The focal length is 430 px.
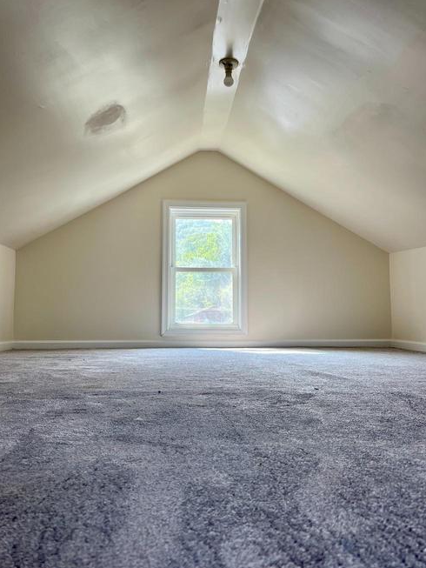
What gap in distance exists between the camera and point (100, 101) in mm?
2874

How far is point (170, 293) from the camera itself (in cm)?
480

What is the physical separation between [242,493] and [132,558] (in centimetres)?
27

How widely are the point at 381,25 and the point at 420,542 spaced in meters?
2.37

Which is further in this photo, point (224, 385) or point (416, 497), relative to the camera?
point (224, 385)

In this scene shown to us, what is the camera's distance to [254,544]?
2.01ft

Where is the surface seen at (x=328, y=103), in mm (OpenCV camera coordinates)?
(820, -1282, 3075)

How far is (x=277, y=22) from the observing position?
2543 mm

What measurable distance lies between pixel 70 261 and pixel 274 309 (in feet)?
7.58

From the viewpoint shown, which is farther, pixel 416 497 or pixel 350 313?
pixel 350 313

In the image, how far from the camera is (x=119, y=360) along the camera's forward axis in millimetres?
3238

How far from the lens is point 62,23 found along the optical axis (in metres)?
2.01

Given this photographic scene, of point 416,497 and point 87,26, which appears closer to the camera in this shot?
point 416,497

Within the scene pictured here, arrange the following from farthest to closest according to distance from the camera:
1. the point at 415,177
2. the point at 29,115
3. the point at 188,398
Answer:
the point at 415,177 → the point at 29,115 → the point at 188,398

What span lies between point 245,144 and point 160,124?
1.05m

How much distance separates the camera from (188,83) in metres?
3.29

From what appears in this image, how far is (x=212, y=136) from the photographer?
4.54 m

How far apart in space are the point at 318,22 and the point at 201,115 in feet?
5.85

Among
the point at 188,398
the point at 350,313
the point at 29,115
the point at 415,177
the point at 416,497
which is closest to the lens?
the point at 416,497

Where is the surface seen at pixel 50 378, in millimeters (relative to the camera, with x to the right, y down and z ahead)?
(-840, 490, 2249)

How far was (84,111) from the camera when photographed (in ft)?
9.44

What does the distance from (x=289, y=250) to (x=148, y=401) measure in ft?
11.8

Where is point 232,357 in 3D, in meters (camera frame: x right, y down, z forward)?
(0.15, 0.58, 3.45)
